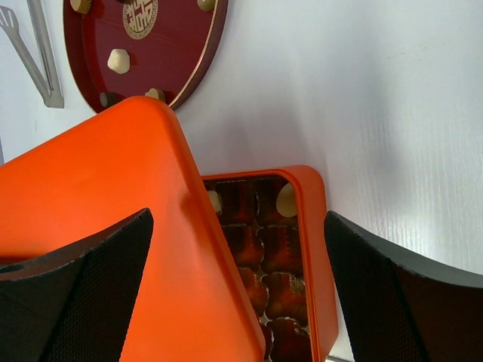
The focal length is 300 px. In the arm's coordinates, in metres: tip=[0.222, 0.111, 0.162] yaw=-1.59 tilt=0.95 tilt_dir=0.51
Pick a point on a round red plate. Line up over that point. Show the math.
Round red plate: at (170, 38)
Going straight down, the gripper lands at: (333, 188)
Error right in the picture ≈ -0.199 m
Error up in the picture ≈ 0.169 m
Picture right, in the arm's axes = (cos(yaw), sin(yaw)) = (cos(-1.59), sin(-1.59)) = (-0.019, -1.000)
Picture up, in the arm's axes = (-sin(yaw), cos(yaw)) = (1.000, -0.019)
Move = error right × picture right + error up × picture up = -0.199 × (-0.019, -1.000) + 0.169 × (1.000, -0.019) = (0.173, 0.196) m
Goal = tip + move = (0.222, 0.111) + (0.173, 0.196) = (0.395, 0.307) m
Length of the move = √(0.173² + 0.196²) = 0.261 m
Lined up before the move (within 0.02 m)? 0.261 ≥ 0.02, so no
